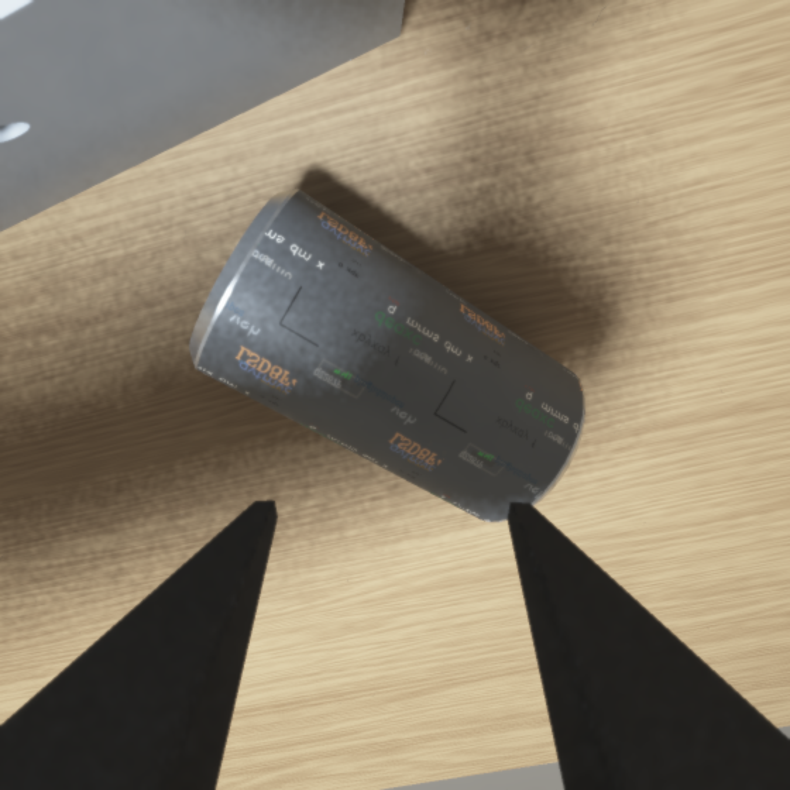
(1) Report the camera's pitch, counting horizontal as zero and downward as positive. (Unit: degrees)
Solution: About 64 deg
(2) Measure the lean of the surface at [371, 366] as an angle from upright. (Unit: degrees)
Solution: About 75 deg
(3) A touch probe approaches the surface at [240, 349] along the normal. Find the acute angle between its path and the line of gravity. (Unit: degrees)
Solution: About 13 deg
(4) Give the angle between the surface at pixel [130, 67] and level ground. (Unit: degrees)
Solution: About 90 deg
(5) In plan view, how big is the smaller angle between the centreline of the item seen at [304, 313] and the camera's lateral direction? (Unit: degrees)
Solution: About 33 deg
